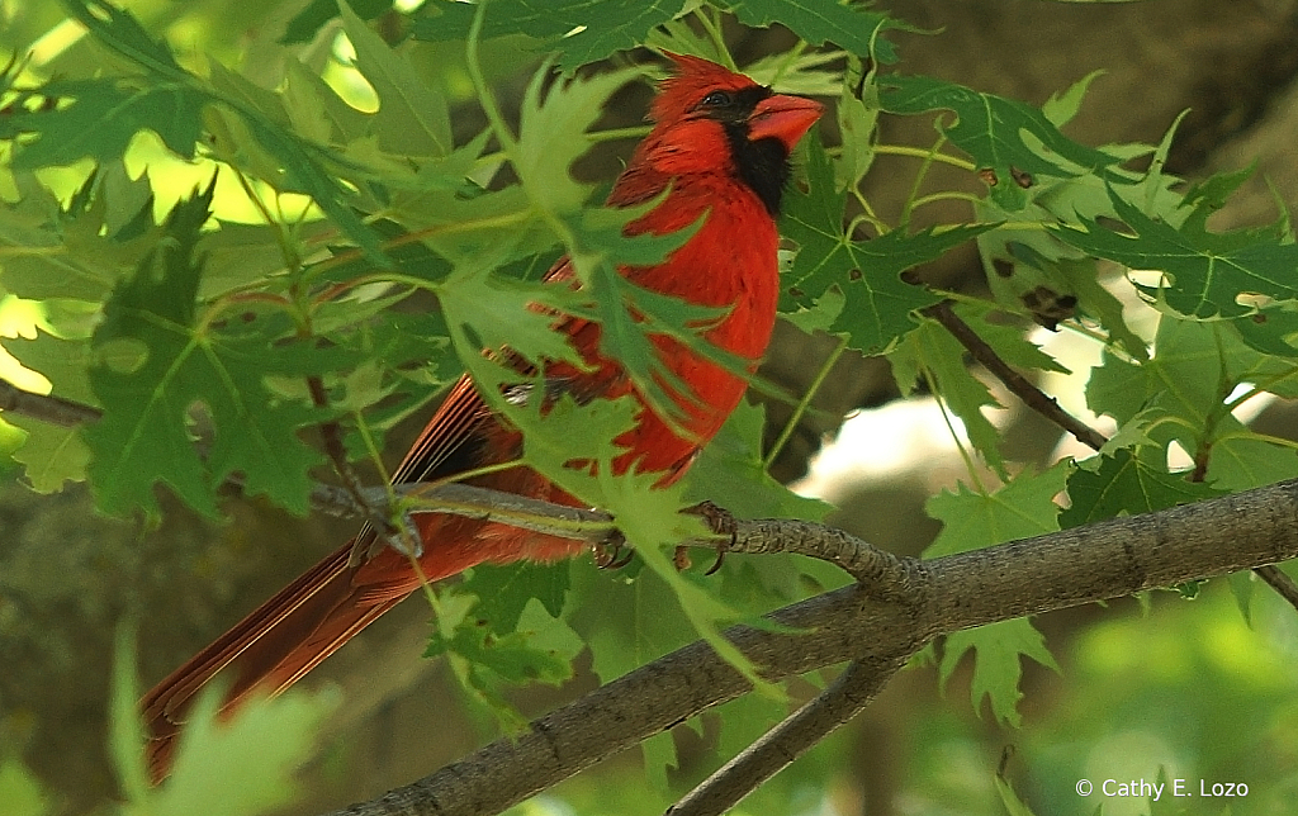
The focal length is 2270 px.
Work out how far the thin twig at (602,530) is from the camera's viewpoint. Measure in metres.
Around 0.469 metres.

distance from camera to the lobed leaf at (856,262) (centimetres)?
It's 52.2 centimetres away.

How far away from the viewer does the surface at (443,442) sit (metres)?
It's about 0.599 metres away.

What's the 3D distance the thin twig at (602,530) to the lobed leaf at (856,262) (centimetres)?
~9.8 centimetres

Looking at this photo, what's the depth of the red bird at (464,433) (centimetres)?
It's roughly 59.1 centimetres from the lens.

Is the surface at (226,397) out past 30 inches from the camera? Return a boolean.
False

